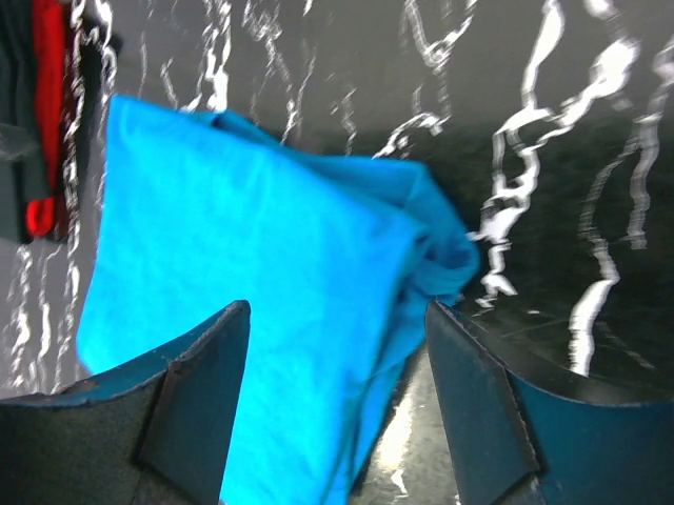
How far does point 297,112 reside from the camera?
9.37 inches

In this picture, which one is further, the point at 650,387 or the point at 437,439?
the point at 437,439

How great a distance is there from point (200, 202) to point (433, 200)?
0.433 feet

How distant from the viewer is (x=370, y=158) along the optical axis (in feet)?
0.703

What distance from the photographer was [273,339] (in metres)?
0.217

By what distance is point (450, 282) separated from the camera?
7.28 inches

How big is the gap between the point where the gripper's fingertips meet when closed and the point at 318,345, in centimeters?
5.8

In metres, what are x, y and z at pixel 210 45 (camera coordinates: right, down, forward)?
(-0.088, -0.142, 0.274)

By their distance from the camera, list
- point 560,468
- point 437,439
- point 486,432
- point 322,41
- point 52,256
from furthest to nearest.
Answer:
point 52,256
point 322,41
point 437,439
point 486,432
point 560,468

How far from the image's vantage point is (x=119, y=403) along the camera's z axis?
6.3cm

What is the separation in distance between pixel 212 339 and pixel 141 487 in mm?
41

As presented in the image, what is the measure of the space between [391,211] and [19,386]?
1.637 feet

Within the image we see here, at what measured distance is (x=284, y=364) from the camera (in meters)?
0.213

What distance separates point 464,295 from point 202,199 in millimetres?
152

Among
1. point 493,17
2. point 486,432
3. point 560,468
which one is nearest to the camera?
point 560,468

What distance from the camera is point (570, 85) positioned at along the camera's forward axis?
0.544 ft

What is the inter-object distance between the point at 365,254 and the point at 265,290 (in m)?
0.065

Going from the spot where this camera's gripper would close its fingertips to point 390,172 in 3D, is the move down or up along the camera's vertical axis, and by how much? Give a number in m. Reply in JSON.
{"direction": "up", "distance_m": 0.061}

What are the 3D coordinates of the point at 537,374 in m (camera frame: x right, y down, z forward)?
(0.039, 0.023, 0.082)

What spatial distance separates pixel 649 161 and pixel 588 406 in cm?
14.2

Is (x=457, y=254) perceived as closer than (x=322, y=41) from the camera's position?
Yes

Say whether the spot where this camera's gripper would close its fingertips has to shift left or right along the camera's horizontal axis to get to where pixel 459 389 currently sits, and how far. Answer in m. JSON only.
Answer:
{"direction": "right", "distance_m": 0.033}

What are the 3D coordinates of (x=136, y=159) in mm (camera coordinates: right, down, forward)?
(-127, -61, 254)

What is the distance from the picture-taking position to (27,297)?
1.428ft

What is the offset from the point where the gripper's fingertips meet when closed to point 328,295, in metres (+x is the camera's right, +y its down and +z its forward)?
(-0.005, -0.001, 0.048)

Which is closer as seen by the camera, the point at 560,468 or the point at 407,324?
the point at 560,468

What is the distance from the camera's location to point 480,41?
7.21 inches
